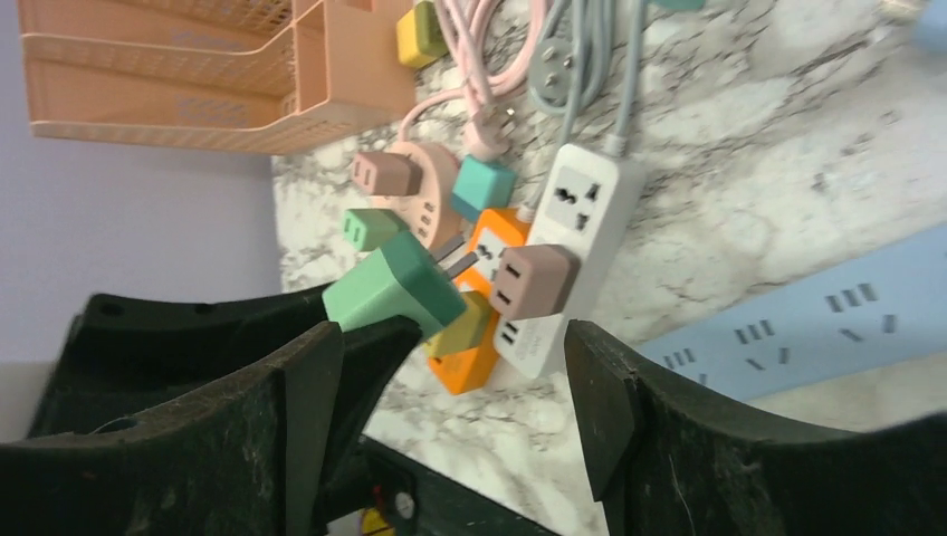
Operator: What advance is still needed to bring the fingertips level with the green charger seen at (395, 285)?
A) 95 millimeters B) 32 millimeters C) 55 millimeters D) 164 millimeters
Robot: B)
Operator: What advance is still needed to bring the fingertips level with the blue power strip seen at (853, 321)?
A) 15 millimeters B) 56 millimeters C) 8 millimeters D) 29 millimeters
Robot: D)
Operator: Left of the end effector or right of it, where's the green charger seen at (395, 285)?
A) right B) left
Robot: B)
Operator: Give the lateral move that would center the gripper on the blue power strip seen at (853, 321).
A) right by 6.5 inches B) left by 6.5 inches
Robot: A)
